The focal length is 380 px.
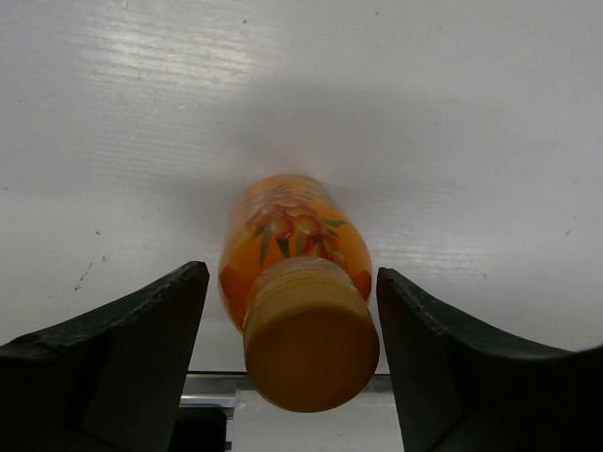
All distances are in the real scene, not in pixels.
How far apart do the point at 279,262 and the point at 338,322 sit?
36mm

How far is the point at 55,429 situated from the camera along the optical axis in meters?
0.07

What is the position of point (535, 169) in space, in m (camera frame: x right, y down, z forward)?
(0.137, -0.033, 0.222)

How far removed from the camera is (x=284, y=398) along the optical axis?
10.9 cm

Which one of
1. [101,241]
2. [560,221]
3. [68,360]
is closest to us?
[68,360]

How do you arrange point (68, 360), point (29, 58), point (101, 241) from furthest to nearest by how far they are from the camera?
point (101, 241) > point (29, 58) > point (68, 360)

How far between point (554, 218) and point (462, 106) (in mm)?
97

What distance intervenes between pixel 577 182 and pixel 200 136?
0.22m

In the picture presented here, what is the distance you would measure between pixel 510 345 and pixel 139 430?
0.286ft

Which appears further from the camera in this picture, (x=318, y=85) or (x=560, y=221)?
(x=560, y=221)

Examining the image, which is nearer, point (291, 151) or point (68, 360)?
point (68, 360)

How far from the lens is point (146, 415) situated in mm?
97

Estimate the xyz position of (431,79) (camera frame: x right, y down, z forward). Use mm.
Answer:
(68, -77, 199)

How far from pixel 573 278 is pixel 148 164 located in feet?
0.90

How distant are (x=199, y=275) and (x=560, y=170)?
0.21m

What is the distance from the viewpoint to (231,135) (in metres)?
0.20

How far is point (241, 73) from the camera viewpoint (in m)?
0.19

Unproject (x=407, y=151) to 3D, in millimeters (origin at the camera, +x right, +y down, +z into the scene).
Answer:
(58, -41, 210)

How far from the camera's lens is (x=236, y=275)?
0.14 metres

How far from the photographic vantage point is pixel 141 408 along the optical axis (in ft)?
0.31

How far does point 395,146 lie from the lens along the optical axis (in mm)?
209

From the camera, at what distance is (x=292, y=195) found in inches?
6.63

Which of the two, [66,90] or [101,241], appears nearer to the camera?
[66,90]
